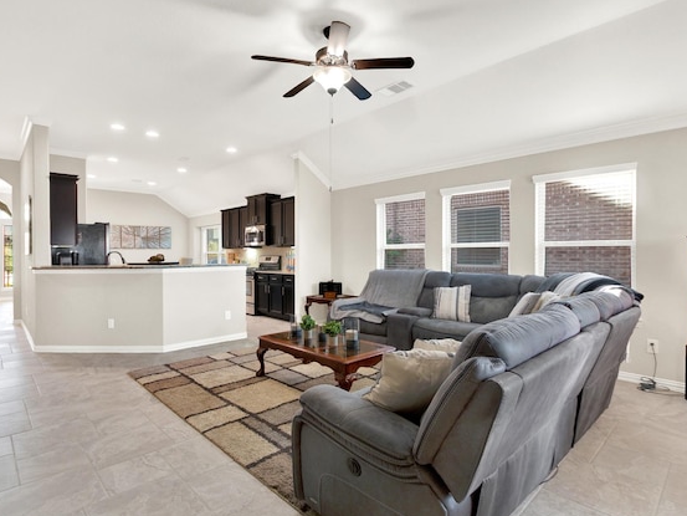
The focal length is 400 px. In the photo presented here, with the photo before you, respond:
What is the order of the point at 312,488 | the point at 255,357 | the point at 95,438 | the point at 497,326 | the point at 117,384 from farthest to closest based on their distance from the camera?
the point at 255,357
the point at 117,384
the point at 95,438
the point at 312,488
the point at 497,326

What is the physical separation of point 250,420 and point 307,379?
992mm

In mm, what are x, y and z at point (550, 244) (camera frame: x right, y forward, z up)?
(2406, 4611, 158)

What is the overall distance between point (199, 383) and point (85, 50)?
3.08 meters

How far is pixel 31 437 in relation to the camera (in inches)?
106

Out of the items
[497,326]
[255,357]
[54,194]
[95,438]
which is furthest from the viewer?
[54,194]

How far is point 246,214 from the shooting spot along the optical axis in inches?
352

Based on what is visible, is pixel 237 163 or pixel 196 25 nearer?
pixel 196 25

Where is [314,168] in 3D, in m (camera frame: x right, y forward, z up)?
(-0.48, 6.68, 1.51)

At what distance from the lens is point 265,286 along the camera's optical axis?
796 cm

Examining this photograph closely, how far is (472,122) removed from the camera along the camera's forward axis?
4589mm

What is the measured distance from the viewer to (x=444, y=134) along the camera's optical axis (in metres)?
4.95

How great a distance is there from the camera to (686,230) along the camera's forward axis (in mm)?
3641

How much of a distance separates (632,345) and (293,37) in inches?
168

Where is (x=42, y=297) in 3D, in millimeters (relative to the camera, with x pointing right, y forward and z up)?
(-3729, 4869, -493)

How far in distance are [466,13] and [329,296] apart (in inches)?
175

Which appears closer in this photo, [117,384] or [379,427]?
[379,427]

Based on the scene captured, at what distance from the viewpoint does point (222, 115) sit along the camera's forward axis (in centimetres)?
499

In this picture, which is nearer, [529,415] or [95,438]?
[529,415]

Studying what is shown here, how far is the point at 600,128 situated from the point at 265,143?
4505mm

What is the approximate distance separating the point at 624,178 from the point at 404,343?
287 cm

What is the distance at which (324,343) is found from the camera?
3681mm

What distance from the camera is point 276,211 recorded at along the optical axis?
821 centimetres
